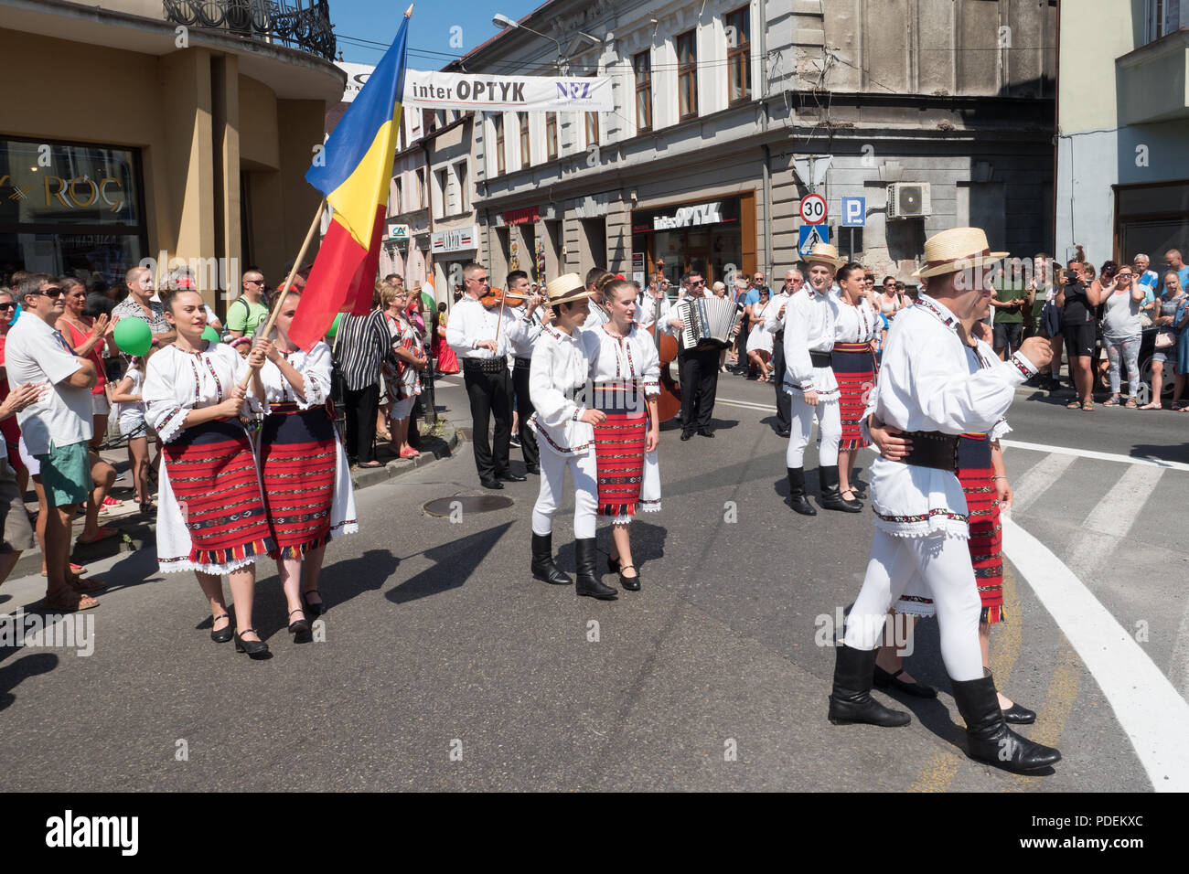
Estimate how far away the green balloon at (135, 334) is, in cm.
606.2
